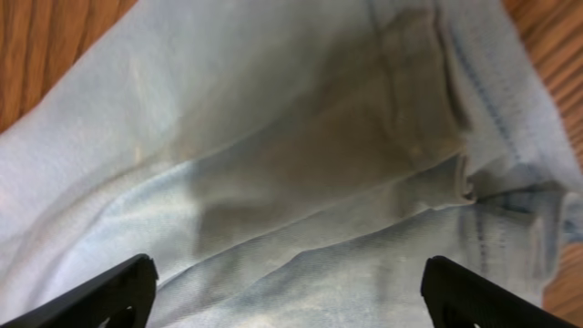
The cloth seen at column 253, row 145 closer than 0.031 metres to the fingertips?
no
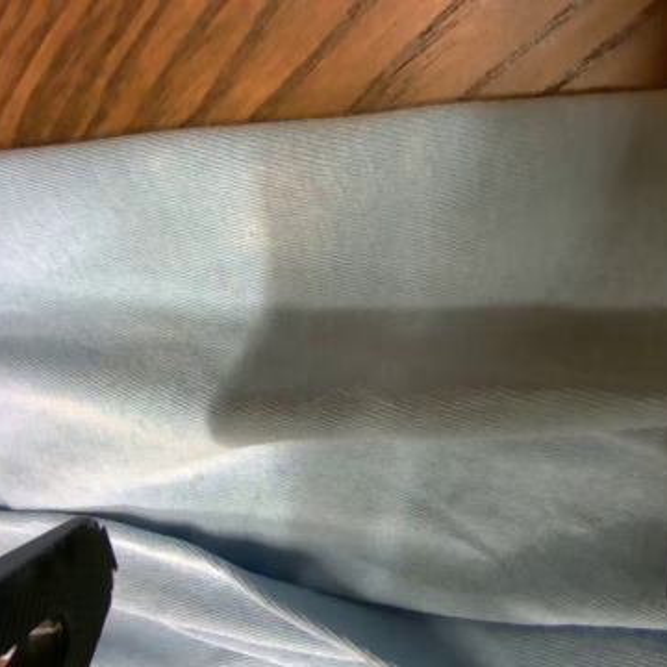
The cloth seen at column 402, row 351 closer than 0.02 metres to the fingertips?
no
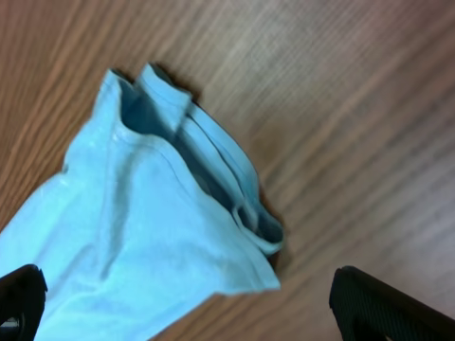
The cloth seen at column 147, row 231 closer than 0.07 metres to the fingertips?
no
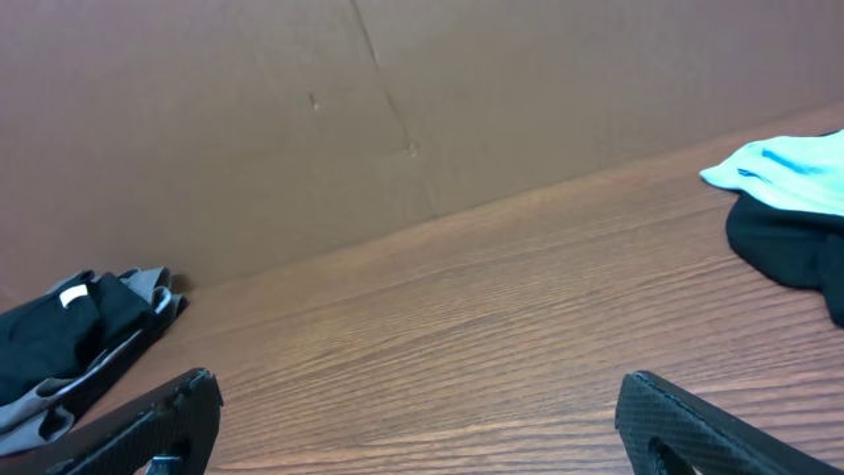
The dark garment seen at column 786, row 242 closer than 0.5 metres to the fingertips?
yes
